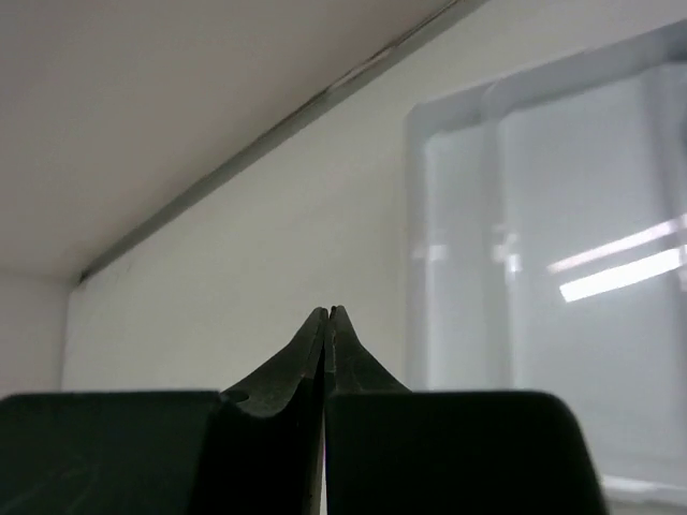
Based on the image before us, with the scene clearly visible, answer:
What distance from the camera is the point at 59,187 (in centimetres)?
54.1

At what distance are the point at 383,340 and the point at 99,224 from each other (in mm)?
499

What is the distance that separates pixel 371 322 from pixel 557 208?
17.1cm

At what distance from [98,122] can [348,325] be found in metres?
0.47

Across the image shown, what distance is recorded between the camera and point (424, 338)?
1.104 feet

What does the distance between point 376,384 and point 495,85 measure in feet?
0.95

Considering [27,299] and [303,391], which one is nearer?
[303,391]

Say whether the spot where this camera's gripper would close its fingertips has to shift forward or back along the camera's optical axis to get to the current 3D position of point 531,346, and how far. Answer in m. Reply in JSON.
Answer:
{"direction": "forward", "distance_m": 0.137}

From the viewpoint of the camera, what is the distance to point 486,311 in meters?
0.31

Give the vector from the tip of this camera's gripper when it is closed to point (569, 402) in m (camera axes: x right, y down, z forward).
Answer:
(0.147, 0.071, 0.117)

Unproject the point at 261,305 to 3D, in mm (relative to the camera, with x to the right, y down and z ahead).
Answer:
(-91, 48, 457)

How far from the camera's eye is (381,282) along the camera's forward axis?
1.225 feet

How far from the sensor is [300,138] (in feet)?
1.59

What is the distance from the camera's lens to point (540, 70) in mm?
290

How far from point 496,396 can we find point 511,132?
0.34 metres

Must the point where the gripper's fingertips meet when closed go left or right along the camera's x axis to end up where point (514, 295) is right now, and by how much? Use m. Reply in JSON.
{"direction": "right", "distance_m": 0.126}

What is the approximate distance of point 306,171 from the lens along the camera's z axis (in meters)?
0.47

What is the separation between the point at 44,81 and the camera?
404mm

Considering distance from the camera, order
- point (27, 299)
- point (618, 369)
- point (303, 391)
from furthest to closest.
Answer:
point (27, 299), point (618, 369), point (303, 391)

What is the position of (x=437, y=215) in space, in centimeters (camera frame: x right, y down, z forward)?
(7.5, -3.7, 34.8)

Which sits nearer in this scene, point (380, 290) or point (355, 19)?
point (380, 290)

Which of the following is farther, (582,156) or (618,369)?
(582,156)

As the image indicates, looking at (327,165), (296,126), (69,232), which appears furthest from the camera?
(69,232)

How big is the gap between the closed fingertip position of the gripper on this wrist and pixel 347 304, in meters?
0.24

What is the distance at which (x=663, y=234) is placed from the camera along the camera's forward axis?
0.26 metres

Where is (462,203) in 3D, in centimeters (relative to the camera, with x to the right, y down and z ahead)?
(9.4, -4.6, 34.1)

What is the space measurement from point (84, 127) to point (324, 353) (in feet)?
1.62
